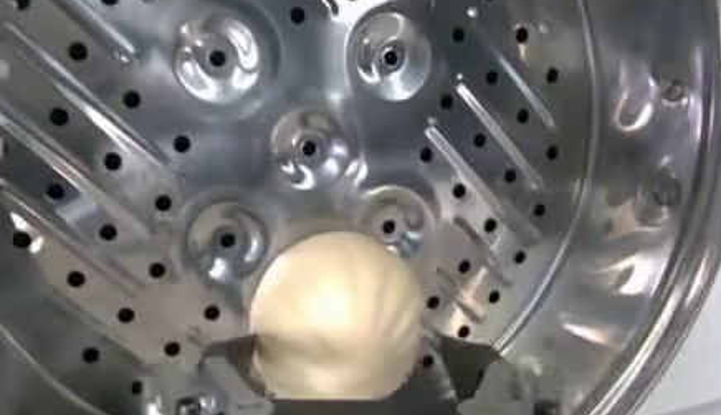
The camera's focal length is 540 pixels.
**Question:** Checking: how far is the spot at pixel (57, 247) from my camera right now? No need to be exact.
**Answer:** 19 cm.

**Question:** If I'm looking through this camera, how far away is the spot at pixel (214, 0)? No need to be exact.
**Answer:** 20 cm.

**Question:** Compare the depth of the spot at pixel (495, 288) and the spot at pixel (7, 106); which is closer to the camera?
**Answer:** The spot at pixel (7, 106).

